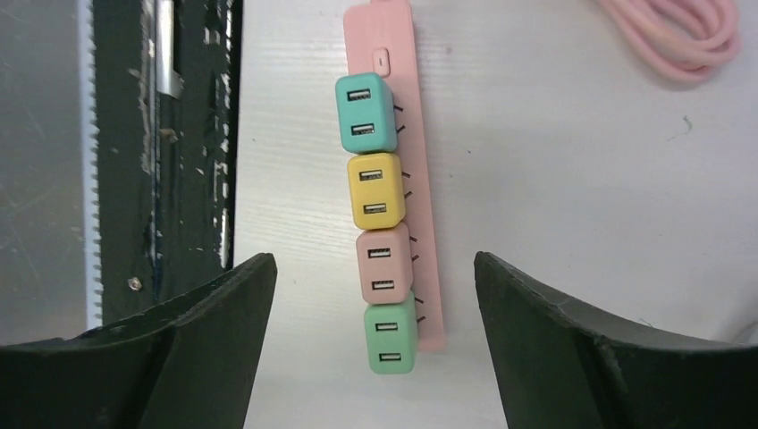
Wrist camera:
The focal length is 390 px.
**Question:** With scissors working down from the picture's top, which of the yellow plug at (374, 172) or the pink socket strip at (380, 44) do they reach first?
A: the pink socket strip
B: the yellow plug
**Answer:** A

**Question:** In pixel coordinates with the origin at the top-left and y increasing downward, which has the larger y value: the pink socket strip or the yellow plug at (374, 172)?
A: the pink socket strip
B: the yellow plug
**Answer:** B

